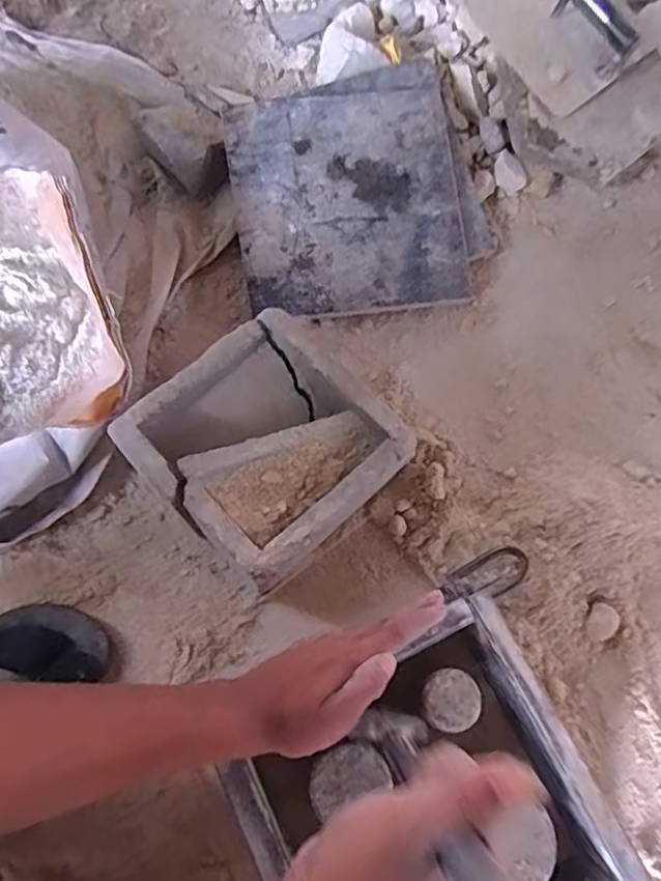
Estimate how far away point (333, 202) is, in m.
0.697
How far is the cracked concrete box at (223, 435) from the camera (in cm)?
59.8
